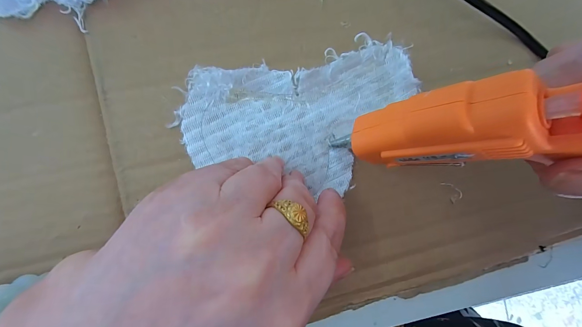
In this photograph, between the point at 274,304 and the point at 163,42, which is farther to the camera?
the point at 163,42

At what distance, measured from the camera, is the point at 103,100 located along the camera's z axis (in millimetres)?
155

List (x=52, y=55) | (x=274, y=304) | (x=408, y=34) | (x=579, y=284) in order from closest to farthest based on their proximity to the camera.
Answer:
(x=274, y=304) → (x=52, y=55) → (x=408, y=34) → (x=579, y=284)

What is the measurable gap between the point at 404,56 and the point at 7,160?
228mm

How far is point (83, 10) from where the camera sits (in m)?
0.153

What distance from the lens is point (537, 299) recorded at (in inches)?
43.61

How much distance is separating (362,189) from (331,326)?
92 millimetres

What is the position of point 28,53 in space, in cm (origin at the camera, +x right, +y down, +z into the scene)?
(-14.6, -6.1, 15.2)

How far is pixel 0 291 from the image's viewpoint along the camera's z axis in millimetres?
112

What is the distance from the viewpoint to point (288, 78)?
0.542 feet

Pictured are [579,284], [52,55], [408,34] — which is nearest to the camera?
[52,55]

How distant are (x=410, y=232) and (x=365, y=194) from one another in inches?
1.55

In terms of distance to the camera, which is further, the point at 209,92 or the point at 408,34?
the point at 408,34

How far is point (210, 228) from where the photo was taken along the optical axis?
85 mm

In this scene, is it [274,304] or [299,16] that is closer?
[274,304]

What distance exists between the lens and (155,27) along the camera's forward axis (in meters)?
0.160

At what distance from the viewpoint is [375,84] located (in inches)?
6.76

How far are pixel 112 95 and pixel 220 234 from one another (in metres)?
0.123

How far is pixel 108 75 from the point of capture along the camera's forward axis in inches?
6.17

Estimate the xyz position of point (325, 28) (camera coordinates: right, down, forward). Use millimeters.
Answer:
(22, -85, 172)

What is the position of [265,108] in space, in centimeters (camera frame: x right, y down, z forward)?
(-1.5, -3.3, 16.4)

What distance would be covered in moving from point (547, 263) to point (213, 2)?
28.7 centimetres

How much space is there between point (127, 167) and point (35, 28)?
9.2 centimetres
